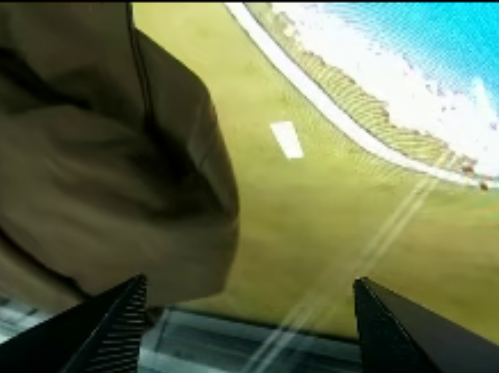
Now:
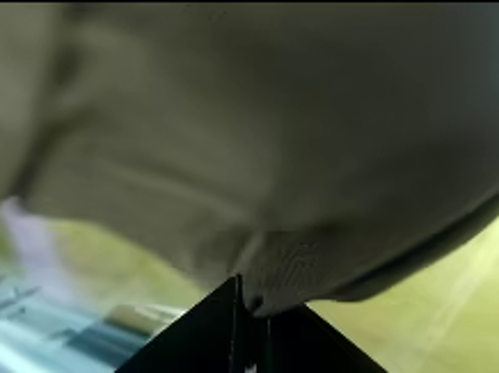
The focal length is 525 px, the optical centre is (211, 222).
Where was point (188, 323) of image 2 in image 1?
on the gripper
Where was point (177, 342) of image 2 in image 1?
on the gripper
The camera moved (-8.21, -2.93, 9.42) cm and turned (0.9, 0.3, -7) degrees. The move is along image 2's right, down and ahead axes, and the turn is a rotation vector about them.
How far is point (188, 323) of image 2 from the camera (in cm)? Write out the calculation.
Same point in image 1: it moves with the camera, so can't triangulate
Estimated depth ≈ 13.0 cm
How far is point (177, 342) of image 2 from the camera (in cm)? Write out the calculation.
Same point in image 1: it moves with the camera, so can't triangulate
Estimated depth ≈ 12.0 cm
